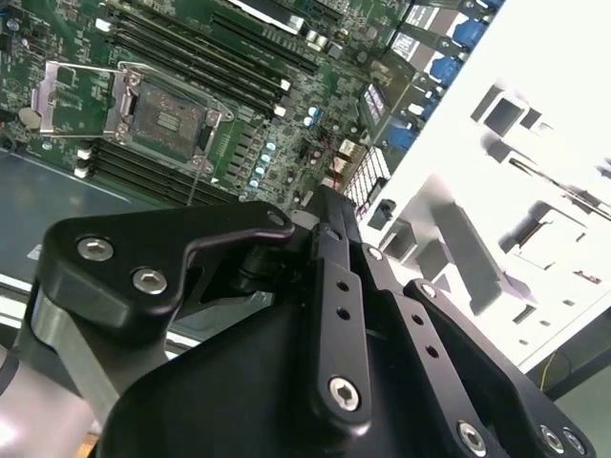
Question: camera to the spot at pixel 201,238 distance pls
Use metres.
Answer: 0.090 meters

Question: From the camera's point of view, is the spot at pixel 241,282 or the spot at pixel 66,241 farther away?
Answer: The spot at pixel 241,282

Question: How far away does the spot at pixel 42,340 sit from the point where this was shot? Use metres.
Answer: 0.077 meters

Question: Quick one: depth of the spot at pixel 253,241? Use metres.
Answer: 0.104 meters

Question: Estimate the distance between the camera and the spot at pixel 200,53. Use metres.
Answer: 0.307 meters

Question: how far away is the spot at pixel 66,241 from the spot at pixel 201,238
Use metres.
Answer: 0.028 meters

